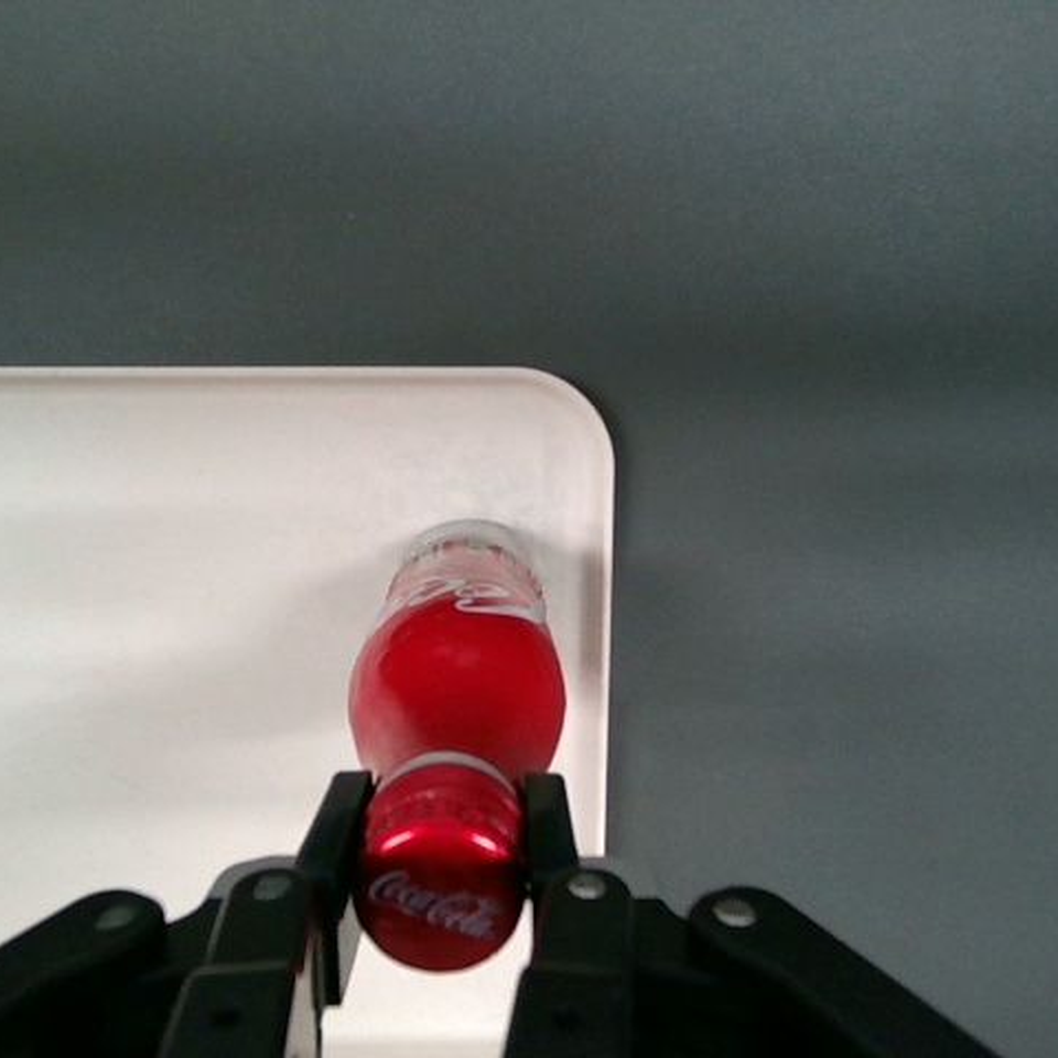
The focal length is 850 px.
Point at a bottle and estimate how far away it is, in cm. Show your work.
Location: (459, 673)
Endpoints: (358, 753), (554, 753)
Span in pixels = 554 - 358 = 196 px
True span ≈ 3.9 cm
Depth = focal length · true span / span in pixels = 850 · 3.9 / 196 = 16.9 cm
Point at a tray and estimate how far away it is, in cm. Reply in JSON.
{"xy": [87, 664], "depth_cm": 30.4}
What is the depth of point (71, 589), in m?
0.30
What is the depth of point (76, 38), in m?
0.27
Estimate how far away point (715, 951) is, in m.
0.10
